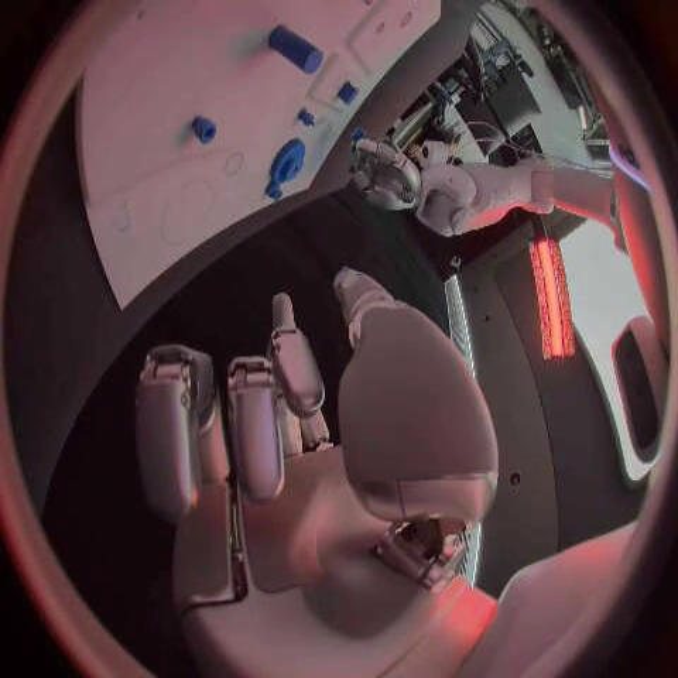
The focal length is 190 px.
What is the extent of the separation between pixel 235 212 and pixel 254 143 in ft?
0.295

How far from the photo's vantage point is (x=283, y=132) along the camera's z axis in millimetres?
173

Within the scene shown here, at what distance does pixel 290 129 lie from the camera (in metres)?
0.178

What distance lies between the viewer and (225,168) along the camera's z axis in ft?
0.474

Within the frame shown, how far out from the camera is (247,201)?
0.744 feet

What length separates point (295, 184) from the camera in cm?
32.2

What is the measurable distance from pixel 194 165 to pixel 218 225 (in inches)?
4.03

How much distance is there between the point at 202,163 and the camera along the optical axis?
114mm

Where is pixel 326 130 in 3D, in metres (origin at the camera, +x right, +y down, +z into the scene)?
(-0.011, -0.275, 0.244)

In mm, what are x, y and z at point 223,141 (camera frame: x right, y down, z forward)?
(-97, -138, 117)

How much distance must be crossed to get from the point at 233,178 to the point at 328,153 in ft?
0.805

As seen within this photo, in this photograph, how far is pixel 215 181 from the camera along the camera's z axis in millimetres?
145

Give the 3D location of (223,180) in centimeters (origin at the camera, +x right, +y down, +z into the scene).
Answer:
(-11.6, -13.4, 15.5)

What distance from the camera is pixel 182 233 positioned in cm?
15.3

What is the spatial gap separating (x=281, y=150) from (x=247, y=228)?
0.143 metres

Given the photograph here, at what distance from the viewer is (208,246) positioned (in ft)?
0.745
